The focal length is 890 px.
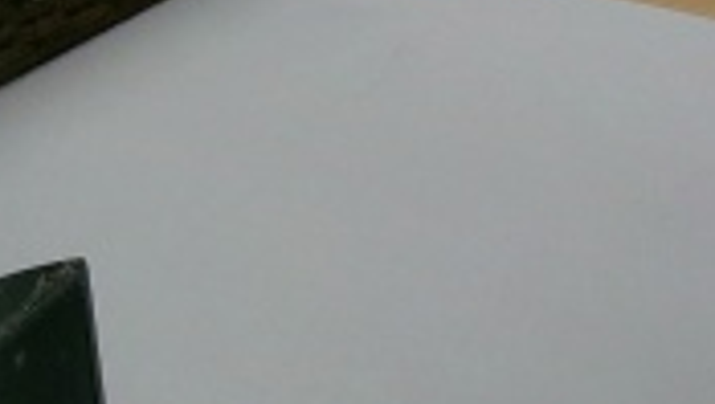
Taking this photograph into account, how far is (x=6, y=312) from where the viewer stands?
0.264 ft

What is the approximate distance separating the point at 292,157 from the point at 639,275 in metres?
0.158

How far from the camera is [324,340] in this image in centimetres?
29.4

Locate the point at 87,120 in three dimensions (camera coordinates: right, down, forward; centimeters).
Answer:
(-12.7, -3.8, 43.5)

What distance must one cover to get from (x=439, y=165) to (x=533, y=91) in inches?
2.57

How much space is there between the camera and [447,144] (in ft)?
1.220

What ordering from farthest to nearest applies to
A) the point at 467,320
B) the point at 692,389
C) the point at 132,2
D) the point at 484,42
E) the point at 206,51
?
the point at 132,2 → the point at 206,51 → the point at 484,42 → the point at 467,320 → the point at 692,389

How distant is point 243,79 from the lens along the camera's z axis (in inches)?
17.44

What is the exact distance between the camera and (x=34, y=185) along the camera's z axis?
397mm

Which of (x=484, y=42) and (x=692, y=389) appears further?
(x=484, y=42)

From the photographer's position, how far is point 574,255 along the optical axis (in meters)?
0.306

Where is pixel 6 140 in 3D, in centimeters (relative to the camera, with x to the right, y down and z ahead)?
(-16.4, -2.8, 43.1)

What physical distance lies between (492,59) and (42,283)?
14.00 inches

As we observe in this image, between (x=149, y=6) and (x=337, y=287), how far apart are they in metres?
0.278

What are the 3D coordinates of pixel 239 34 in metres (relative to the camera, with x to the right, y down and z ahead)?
(-0.061, -0.088, 0.481)

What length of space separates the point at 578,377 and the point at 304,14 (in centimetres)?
29.0

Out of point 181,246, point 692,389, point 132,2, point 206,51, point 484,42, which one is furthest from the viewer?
point 132,2

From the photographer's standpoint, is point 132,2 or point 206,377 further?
point 132,2

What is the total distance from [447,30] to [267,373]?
0.746ft

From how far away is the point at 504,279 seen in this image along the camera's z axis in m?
0.303

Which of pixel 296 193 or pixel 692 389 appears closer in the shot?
pixel 692 389

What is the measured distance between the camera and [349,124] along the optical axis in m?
0.395

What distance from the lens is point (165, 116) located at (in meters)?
0.426
